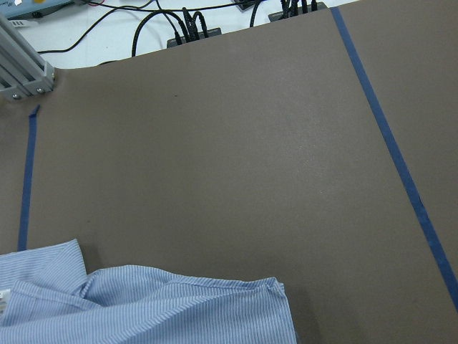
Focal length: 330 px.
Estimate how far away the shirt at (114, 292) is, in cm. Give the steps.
Actual span ≈ 26.8 cm
Edge pixels: (11, 292), (283, 292)
Span in pixels = 283 - 11 = 272 px
Depth = focal length × actual span / span in pixels = 330 × 26.8 / 272 = 32.5 cm
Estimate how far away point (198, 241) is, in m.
0.32
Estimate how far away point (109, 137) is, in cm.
39.0
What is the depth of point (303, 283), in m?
0.29
